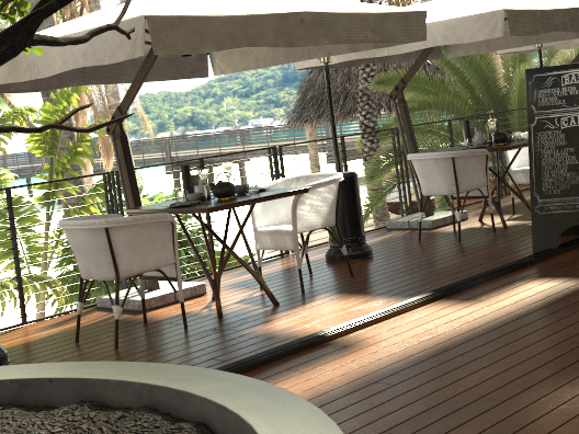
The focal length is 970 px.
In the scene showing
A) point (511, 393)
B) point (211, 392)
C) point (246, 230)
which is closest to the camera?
point (211, 392)

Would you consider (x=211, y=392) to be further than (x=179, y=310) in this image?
No

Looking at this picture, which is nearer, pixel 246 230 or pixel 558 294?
pixel 558 294

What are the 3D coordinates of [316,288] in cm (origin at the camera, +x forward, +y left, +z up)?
(704, -19, -51)

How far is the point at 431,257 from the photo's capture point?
25.5ft

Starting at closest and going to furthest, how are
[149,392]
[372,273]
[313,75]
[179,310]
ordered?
[149,392]
[179,310]
[372,273]
[313,75]

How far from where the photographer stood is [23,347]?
20.8 feet

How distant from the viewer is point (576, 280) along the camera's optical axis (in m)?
6.19

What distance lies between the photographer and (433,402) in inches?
163

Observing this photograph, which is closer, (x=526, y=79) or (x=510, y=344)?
(x=510, y=344)

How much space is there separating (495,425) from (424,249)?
4.45 m

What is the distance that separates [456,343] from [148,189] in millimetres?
56584

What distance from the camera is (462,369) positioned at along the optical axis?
15.0ft

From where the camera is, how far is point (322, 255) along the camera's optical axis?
854cm

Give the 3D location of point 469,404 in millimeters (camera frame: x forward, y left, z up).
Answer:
(4057, -741, -767)

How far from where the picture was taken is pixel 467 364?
4.64 metres

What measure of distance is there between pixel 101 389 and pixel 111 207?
19.3 ft

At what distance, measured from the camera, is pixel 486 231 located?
28.6 feet

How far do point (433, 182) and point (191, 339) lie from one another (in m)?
3.24

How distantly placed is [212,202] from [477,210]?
4.54m

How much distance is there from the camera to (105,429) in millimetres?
1647

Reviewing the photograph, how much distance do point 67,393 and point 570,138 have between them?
6066 millimetres

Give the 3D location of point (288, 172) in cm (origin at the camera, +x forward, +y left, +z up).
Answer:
(5966, 2, 273)
